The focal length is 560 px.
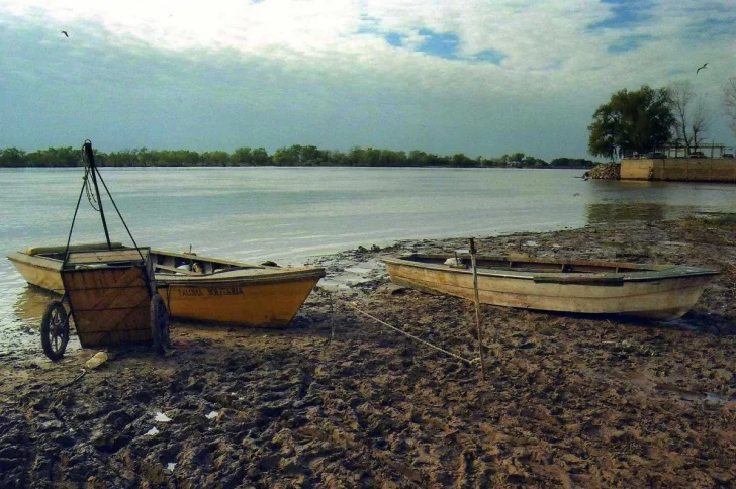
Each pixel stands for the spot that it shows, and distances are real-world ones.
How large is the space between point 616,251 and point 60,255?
47.5 ft

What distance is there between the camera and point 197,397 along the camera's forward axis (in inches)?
238

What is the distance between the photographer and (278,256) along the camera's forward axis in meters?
16.8

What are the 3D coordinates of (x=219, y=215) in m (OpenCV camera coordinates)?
(-8.29, -1.61, 31.28)

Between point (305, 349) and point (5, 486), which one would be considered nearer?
point (5, 486)

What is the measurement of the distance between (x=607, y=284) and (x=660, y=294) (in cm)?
73

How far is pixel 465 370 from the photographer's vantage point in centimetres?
671

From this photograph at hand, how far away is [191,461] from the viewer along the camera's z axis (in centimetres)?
470

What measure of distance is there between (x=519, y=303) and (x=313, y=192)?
47421mm

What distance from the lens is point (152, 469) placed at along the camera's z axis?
4594 mm

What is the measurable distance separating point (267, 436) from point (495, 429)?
82.9 inches

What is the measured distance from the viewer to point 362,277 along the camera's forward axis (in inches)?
510

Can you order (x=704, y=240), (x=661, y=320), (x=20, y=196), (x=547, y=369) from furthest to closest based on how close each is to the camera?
1. (x=20, y=196)
2. (x=704, y=240)
3. (x=661, y=320)
4. (x=547, y=369)

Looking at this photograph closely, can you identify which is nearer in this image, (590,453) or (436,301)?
(590,453)

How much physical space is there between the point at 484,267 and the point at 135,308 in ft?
21.7

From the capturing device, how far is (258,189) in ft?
205

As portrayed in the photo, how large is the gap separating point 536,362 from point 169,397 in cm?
437

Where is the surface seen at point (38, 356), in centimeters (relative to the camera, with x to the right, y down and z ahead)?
(-458, 155, 777)

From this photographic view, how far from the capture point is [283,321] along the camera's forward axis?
8.67m

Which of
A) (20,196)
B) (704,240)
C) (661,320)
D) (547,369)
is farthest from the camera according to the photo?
(20,196)

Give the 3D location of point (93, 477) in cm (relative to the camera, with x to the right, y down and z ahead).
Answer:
(-220, 187, 448)

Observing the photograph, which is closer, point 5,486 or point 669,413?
point 5,486

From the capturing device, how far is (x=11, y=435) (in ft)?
16.7
